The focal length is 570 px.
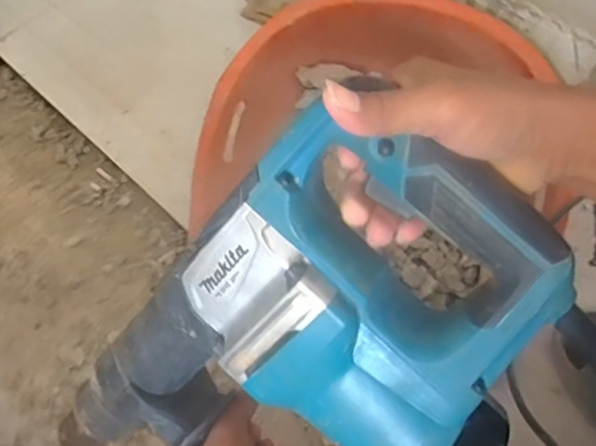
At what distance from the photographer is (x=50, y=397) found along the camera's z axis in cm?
70.0

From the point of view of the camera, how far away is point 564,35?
62.3 cm

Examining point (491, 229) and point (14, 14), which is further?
point (14, 14)

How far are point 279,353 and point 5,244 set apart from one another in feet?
2.037

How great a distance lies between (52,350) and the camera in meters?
0.734

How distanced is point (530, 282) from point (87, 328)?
0.604 metres

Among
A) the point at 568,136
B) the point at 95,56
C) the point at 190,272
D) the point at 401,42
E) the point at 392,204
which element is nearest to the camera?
the point at 568,136

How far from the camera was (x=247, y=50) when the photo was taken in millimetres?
721

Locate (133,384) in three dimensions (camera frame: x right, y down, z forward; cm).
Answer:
(-11.3, 11.1, 41.2)

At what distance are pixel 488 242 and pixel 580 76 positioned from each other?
45.8 cm

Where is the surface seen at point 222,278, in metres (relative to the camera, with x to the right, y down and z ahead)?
(-0.045, 0.032, 0.347)

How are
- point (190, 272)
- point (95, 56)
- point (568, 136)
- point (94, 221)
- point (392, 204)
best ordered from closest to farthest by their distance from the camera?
1. point (568, 136)
2. point (392, 204)
3. point (190, 272)
4. point (94, 221)
5. point (95, 56)

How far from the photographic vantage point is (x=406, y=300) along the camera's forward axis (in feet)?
1.136

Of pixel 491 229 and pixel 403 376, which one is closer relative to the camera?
pixel 491 229

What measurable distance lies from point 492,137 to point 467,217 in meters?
0.048

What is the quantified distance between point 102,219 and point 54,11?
1.380 ft

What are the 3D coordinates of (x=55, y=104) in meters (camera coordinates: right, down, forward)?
(-0.371, -0.183, 0.880)

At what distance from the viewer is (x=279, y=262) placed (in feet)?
1.080

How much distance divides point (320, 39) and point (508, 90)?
51.6 centimetres

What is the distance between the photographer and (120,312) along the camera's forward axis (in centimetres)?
75.0

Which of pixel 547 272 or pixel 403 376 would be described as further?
pixel 403 376

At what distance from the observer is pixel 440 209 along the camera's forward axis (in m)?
0.298

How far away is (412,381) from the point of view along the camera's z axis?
12.95 inches
